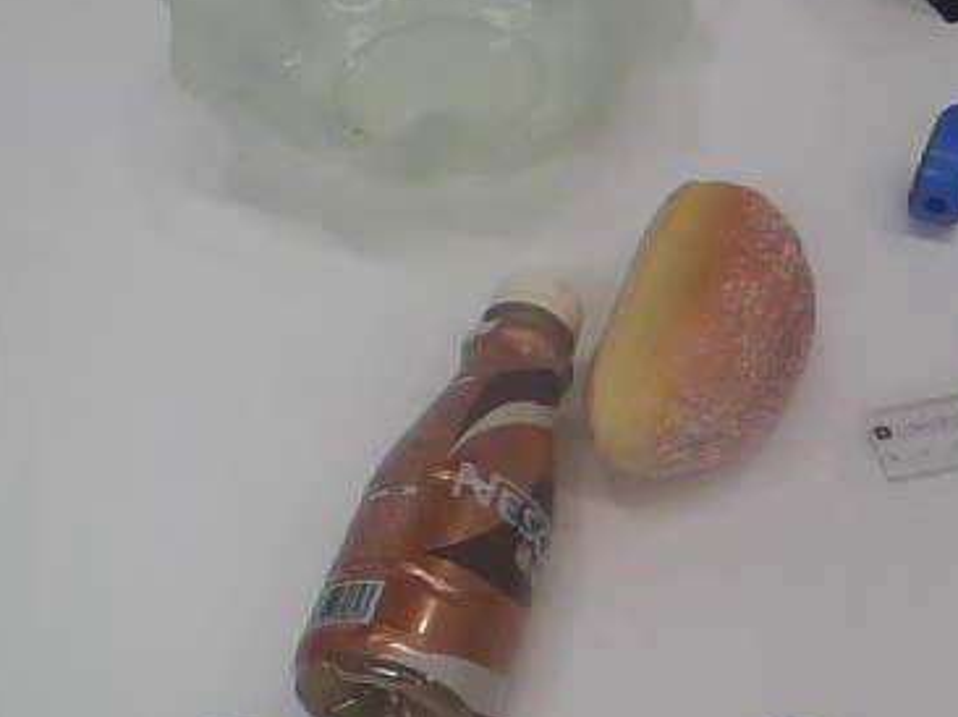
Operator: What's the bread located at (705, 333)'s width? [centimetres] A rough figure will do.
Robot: 6 centimetres
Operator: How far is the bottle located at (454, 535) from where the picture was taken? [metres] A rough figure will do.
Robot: 0.35 metres
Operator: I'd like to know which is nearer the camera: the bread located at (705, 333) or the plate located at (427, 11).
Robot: The bread
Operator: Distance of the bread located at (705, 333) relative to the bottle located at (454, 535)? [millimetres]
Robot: 104 millimetres
